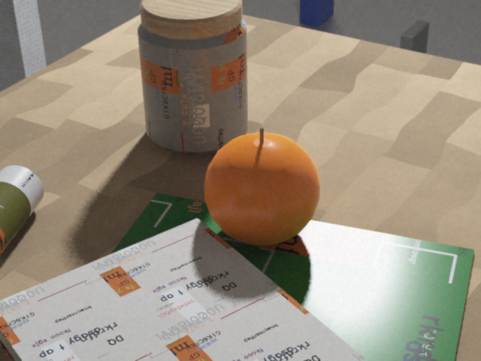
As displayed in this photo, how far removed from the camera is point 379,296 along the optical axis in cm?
49.9

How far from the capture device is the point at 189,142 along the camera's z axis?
62.9 cm

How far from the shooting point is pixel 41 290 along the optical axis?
0.484 meters

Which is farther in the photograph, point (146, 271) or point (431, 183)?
point (431, 183)

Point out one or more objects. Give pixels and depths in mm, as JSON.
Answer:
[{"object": "jar", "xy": [194, 73], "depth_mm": 599}]

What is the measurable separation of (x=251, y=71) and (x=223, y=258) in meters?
0.290

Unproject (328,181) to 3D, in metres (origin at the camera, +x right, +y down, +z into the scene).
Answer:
(0.062, 0.001, 0.608)

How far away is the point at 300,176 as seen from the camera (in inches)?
20.05

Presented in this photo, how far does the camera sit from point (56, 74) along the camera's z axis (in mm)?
762

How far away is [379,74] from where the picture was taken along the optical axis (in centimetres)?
75.0

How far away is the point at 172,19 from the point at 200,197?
0.122 m

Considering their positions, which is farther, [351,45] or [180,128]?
[351,45]

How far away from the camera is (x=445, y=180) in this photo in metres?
0.607

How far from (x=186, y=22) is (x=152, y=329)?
224mm

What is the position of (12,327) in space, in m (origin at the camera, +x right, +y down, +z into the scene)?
(-0.121, 0.078, 0.459)

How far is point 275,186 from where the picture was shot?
50.2 cm

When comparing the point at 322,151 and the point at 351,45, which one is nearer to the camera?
the point at 322,151

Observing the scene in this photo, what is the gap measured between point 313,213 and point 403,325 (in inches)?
3.53
